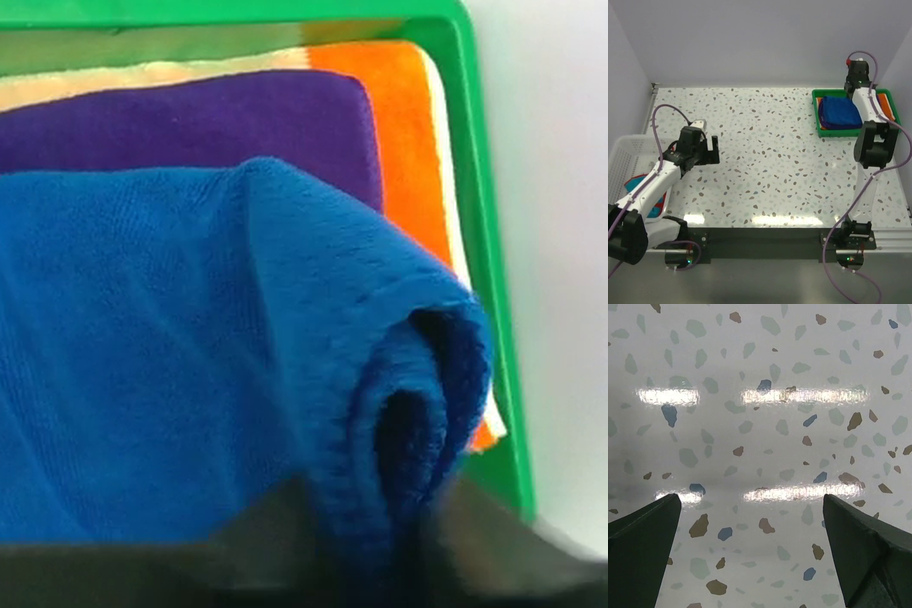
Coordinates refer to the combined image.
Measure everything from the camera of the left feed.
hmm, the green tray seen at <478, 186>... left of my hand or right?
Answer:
right
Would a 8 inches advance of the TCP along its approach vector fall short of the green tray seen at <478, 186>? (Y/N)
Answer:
N
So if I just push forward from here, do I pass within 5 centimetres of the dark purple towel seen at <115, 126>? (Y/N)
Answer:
N
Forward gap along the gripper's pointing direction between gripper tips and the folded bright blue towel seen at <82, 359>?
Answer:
About 2.4 centimetres.
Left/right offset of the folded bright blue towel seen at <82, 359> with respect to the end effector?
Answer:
7.4 centimetres to the left to line up with the folded bright blue towel seen at <82, 359>.
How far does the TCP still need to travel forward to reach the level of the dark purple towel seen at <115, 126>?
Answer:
About 9.2 centimetres along the axis.
